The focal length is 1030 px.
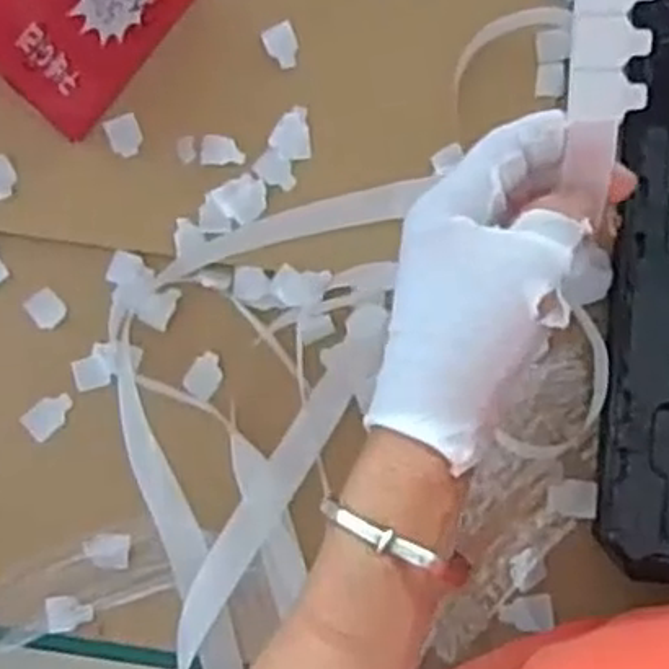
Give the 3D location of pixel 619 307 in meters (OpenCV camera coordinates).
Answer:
(0.143, -0.014, 0.512)

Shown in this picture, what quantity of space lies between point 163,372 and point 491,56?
9.71 inches

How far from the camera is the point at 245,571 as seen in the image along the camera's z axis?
0.526 metres

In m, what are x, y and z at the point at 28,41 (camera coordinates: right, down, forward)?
(-0.145, -0.140, 0.490)

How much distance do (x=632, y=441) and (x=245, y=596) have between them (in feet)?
0.682

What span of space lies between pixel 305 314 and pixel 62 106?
0.170 m

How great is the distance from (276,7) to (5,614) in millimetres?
364

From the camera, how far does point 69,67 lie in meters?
0.532

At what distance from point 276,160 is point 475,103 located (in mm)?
114

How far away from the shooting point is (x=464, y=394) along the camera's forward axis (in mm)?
364

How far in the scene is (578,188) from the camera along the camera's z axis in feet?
1.284

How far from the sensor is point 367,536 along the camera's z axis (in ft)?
1.209

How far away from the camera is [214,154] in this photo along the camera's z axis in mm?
577

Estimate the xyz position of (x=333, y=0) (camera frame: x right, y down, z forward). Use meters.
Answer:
(0.000, -0.194, 0.591)

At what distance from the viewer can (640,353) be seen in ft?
1.626

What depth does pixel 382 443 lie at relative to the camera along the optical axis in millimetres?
372

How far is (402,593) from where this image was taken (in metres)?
0.371

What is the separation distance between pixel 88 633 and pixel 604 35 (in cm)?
40.4
